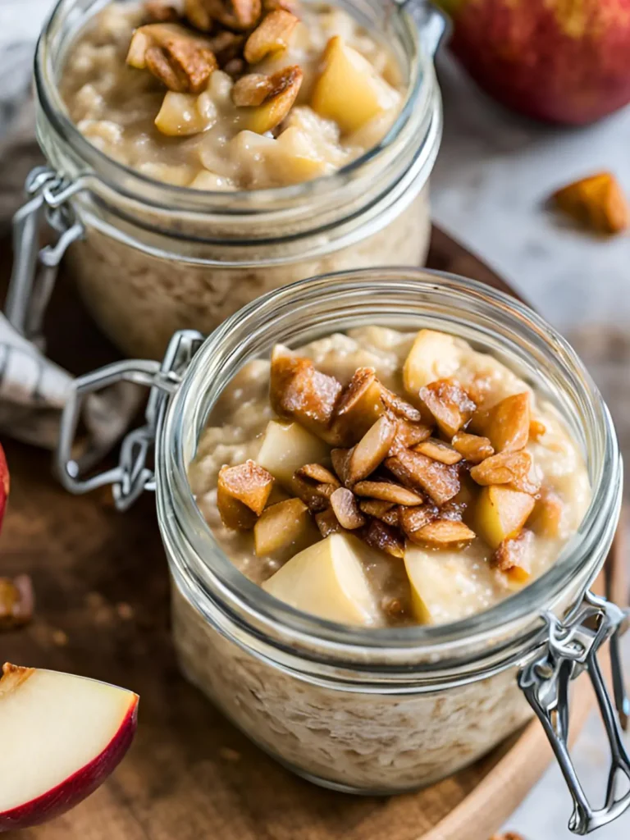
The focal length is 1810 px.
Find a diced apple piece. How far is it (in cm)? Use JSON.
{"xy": [327, 582], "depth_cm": 34.1}
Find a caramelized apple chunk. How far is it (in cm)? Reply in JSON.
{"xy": [303, 391], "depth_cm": 36.9}
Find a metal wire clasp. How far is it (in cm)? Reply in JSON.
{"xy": [139, 436], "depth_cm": 40.7}
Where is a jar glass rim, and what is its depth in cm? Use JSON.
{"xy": [385, 637], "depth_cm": 32.8}
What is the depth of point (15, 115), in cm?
47.8
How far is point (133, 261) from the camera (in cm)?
42.0
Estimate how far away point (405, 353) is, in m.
0.386
